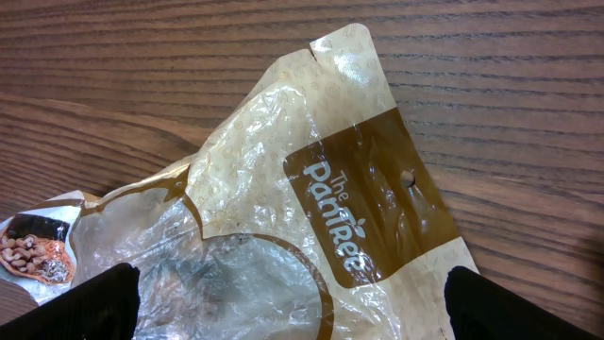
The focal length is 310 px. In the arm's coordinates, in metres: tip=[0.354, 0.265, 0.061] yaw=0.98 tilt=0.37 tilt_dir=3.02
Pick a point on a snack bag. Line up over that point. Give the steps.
Snack bag: at (288, 237)
Going straight down, the gripper lands at: (318, 231)
Offset right in the picture ≈ -0.014 m
Offset up in the picture ≈ -0.002 m
Picture right, in the arm's axes = (cos(yaw), sin(yaw)) = (cos(0.98), sin(0.98)) = (0.557, 0.830)
Picture up, in the arm's axes = (-sin(yaw), cos(yaw)) = (-0.830, 0.557)
Move = offset right × picture right + offset up × picture up = -0.014 × (0.557, 0.830) + (-0.002) × (-0.830, 0.557) = (-0.006, -0.013) m
Goal = tip + move = (0.354, 0.265) + (-0.006, -0.013) = (0.348, 0.252) m
Length of the move = √((-0.006)² + (-0.013)²) = 0.014 m
Lined up before moving (within 0.02 m)? 0.014 < 0.02, so yes
